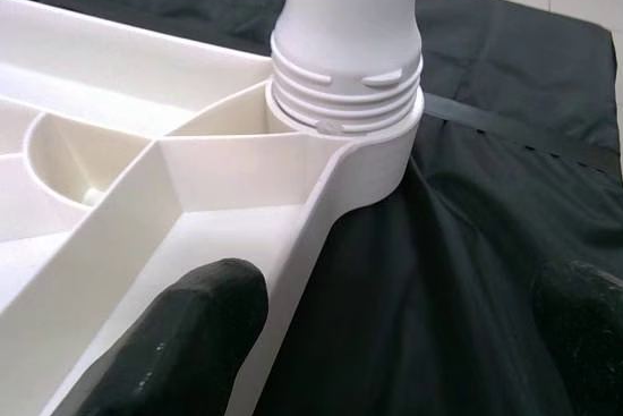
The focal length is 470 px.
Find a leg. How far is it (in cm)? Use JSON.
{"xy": [346, 16], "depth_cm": 17.5}
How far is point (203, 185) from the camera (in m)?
0.21
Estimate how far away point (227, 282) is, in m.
0.09
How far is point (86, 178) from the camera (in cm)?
21.4
